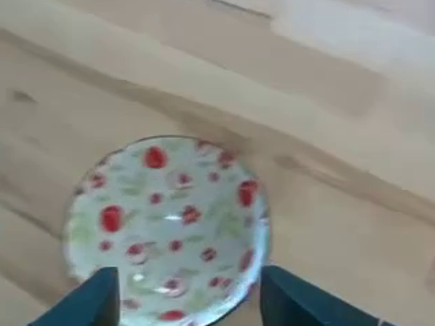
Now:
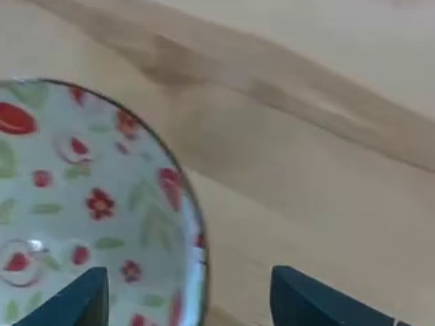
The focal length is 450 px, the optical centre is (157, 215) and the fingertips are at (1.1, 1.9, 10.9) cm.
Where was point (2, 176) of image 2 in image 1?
[134, 194]
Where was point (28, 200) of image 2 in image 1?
[145, 211]
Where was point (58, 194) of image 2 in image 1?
[164, 208]
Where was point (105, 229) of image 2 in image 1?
[192, 230]
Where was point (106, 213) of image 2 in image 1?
[194, 220]
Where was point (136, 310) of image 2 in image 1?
[214, 274]
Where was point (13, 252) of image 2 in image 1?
[133, 242]
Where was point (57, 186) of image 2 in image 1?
[164, 203]
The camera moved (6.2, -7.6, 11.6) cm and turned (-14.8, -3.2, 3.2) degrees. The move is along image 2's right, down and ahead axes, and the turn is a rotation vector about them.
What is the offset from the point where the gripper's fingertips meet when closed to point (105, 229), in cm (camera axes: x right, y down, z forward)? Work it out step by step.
In image 1: (192, 230)
Lens distortion: small
With the camera's turn undone = (192, 230) rotated by (14.8, 3.2, -3.2) degrees = (216, 109)
Disparity in y = 109 - 229 = -120 px
Pixels from centre = 109 - 215 = -106 px
Depth = (focal length * move down - pixels from centre * move ahead) / disparity = (450 * (-7.6) - (-106) * 11.6) / (-120) = (-3420 - (-1229.6)) / (-120) = -2190.4 / (-120) = 18.3 cm
Right of the camera = (x - centre x) * depth / focal length = (105 - 157) * 18.3 / 450 = -2.1 cm
Down from the camera = (y - centre y) * depth / focal length = (229 - 215) * 18.3 / 450 = 0.6 cm
Offset = (right, down, depth) - fingertips = (-2.1, 0.6, 18.3) - (1.1, 1.9, 10.9) = (-3.2, -1.3, 7.4) cm
Between the fingers? no
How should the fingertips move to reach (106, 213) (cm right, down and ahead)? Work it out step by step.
In image 1: (194, 220)
Lens distortion: small
With the camera's turn undone = (194, 220) rotated by (14.8, 3.2, -3.2) degrees = (218, 98)
Disparity in y = 98 - 213 = -115 px
Pixels from centre = 98 - 215 = -117 px
Depth = (focal length * move down - pixels from centre * move ahead) / disparity = (450 * (-7.6) - (-117) * 11.6) / (-115) = (-3420 - (-1357.2)) / (-115) = -2062.8 / (-115) = 17.9 cm
Right of the camera = (x - centre x) * depth / focal length = (106 - 157) * 17.9 / 450 = -2.0 cm
Down from the camera = (y - centre y) * depth / focal length = (213 - 215) * 17.9 / 450 = -0.1 cm
Offset = (right, down, depth) - fingertips = (-2.0, -0.1, 17.9) - (1.1, 1.9, 10.9) = (-3.1, -2.0, 7.0) cm
Between the fingers? no
